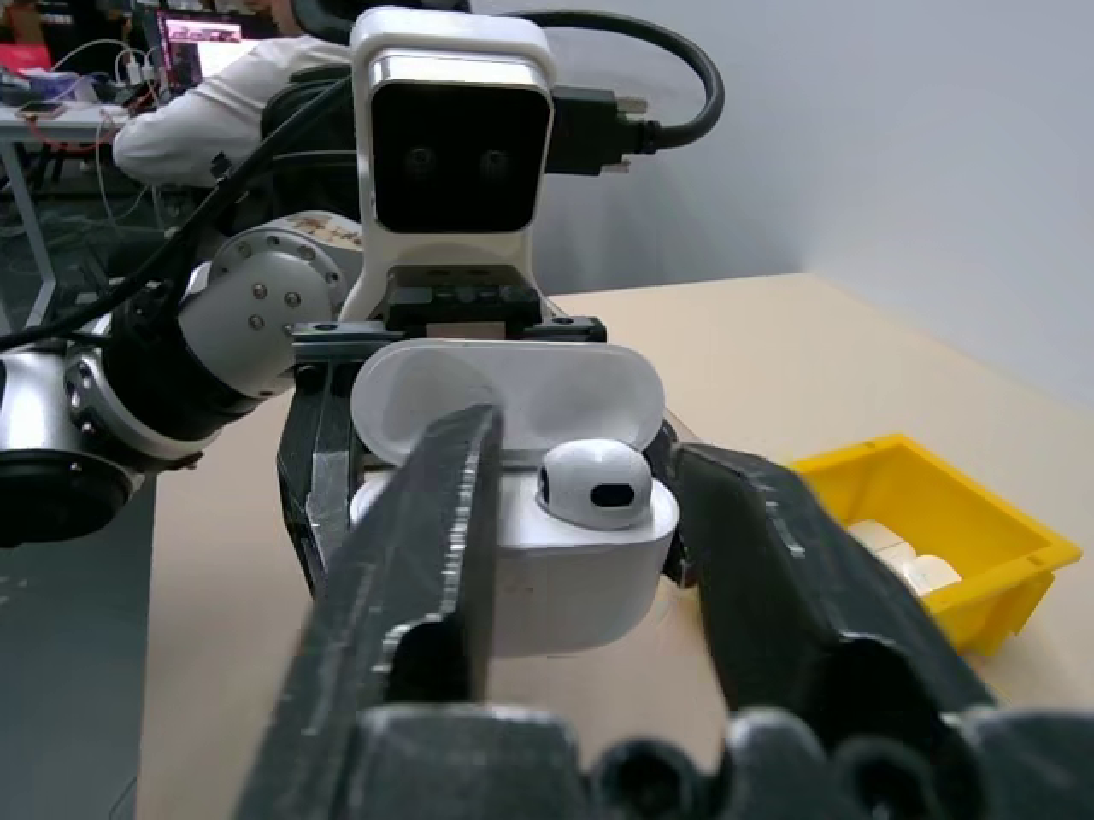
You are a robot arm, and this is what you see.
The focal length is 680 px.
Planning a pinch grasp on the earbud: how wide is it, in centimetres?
approx. 1.8 centimetres

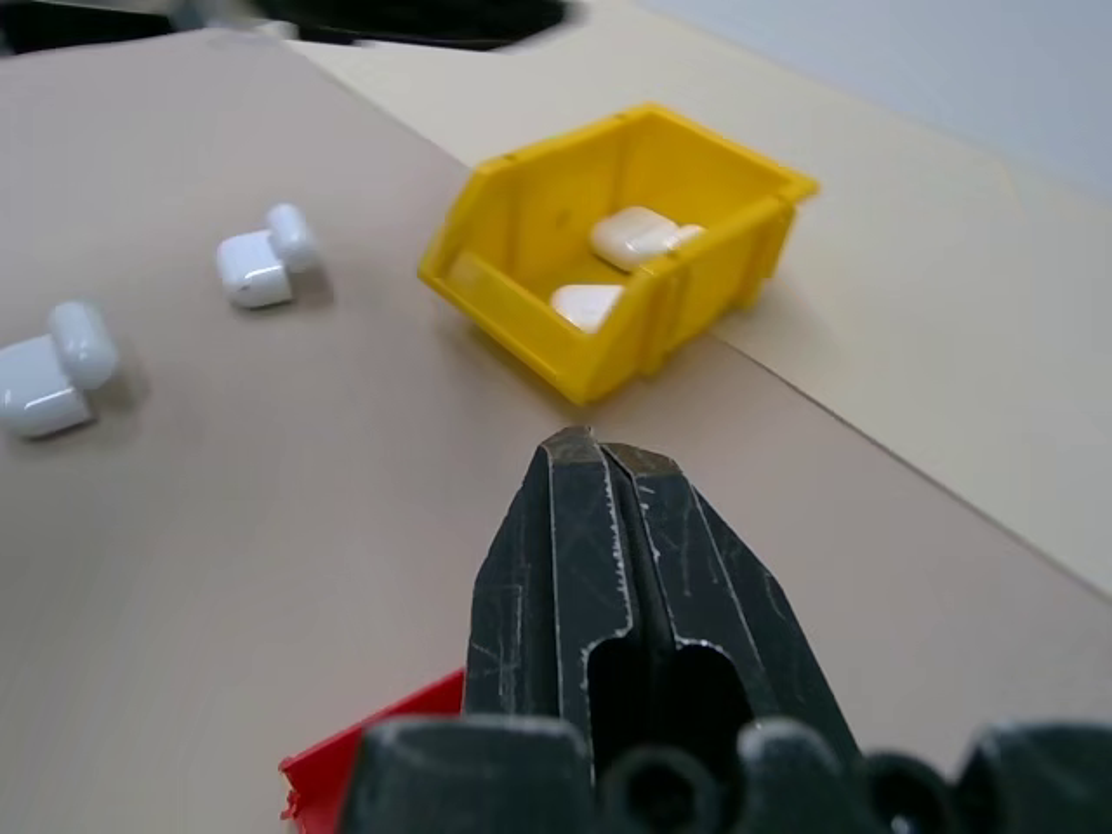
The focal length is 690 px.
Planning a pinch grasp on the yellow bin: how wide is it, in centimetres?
approx. 14.8 centimetres

